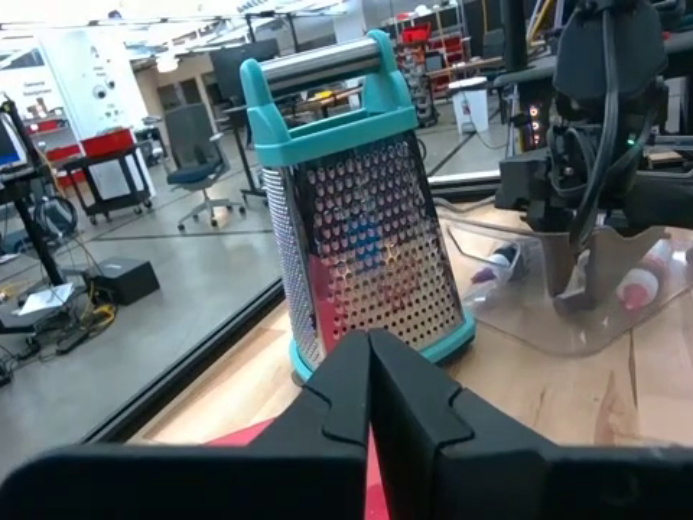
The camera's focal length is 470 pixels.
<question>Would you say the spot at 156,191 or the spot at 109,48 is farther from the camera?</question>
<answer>The spot at 156,191.</answer>
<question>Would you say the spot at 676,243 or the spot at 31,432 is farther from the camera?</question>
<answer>The spot at 31,432.</answer>
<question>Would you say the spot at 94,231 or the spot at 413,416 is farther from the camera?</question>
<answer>The spot at 94,231.</answer>
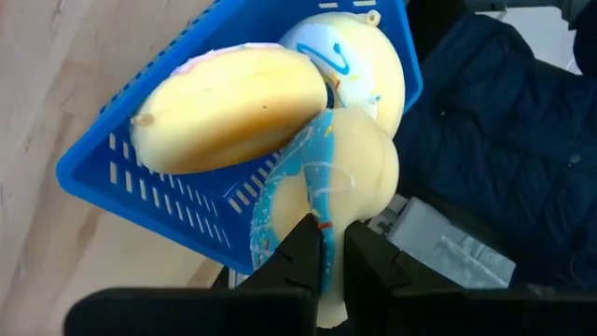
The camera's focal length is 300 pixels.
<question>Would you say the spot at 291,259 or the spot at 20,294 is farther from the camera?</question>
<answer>The spot at 20,294.</answer>
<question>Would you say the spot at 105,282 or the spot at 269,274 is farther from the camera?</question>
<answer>The spot at 105,282.</answer>
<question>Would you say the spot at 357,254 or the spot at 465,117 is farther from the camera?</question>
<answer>The spot at 465,117.</answer>
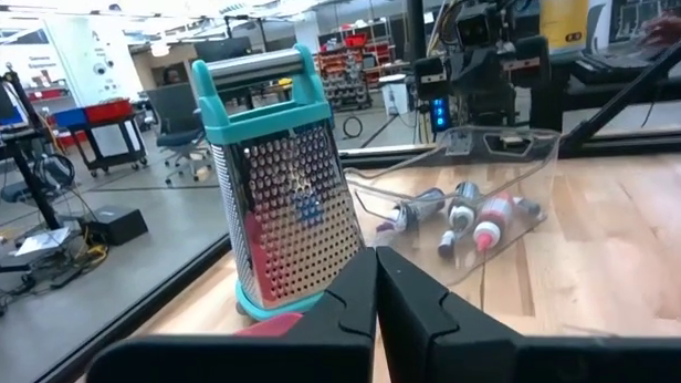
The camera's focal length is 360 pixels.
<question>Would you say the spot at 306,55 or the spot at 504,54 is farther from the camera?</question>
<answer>The spot at 504,54.</answer>
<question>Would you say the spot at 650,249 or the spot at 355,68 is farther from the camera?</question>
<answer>The spot at 355,68.</answer>
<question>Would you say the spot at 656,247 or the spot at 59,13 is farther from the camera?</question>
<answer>The spot at 59,13.</answer>
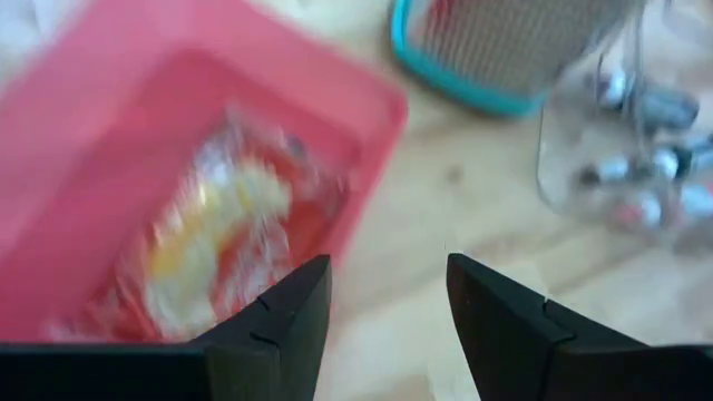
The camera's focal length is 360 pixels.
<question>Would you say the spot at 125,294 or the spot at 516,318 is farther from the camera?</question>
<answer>The spot at 125,294.</answer>
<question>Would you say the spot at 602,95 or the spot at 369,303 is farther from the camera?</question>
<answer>The spot at 602,95.</answer>
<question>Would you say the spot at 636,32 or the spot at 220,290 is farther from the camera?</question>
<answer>The spot at 636,32.</answer>
